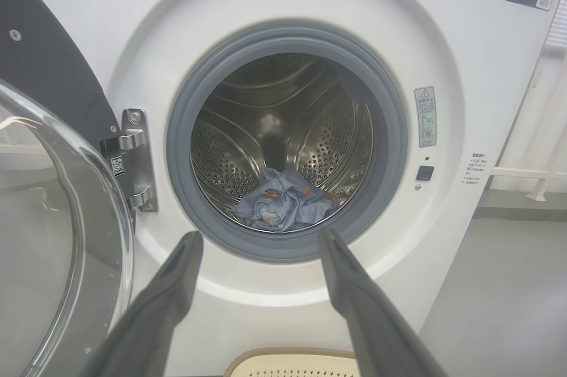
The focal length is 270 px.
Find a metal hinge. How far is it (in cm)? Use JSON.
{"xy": [125, 148], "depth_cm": 30.7}
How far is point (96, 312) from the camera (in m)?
0.233
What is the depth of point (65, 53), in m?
0.213
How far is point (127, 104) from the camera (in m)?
0.318
